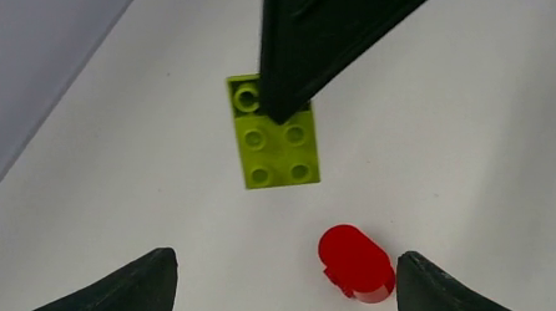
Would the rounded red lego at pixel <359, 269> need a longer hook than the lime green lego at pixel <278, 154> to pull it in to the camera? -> yes
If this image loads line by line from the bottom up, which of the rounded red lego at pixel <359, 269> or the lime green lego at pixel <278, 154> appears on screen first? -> the rounded red lego
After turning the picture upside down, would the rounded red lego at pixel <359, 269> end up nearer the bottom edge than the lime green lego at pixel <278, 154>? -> no
